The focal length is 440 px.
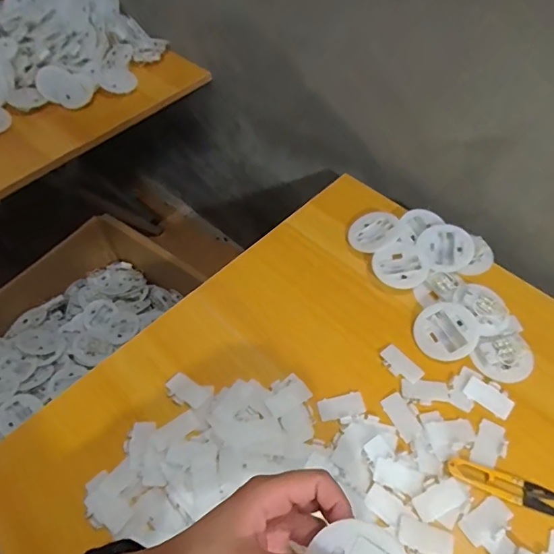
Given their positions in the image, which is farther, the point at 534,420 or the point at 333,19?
the point at 333,19

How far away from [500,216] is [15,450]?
2.088ft

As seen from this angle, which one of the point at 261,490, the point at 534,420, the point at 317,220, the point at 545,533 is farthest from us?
the point at 317,220

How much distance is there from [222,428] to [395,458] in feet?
0.57

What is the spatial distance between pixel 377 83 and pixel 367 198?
185mm

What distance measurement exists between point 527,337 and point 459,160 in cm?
24.7

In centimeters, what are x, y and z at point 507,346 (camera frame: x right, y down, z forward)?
(25.3, 7.7, 48.4)

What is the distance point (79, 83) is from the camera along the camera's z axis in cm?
78.9

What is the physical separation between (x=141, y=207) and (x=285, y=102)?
57.5cm

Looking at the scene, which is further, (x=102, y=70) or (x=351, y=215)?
(x=102, y=70)

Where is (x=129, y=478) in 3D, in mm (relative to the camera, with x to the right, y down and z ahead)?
(-140, 192, 421)

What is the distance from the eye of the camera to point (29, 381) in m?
0.73

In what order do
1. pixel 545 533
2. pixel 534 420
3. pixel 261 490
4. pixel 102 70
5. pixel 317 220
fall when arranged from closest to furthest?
pixel 261 490 < pixel 545 533 < pixel 534 420 < pixel 317 220 < pixel 102 70

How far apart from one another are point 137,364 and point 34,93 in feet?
1.86

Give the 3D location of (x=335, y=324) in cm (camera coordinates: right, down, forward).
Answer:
(6.9, 5.6, 51.9)

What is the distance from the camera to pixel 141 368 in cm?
48.6

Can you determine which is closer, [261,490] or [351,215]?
[261,490]

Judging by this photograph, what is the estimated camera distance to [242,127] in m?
0.90

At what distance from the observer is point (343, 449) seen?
1.423 ft

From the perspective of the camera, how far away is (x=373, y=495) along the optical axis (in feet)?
1.35

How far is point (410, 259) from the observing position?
21.85 inches

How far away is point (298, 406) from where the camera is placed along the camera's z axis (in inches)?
18.08

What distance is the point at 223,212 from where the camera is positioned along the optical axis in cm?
120.7
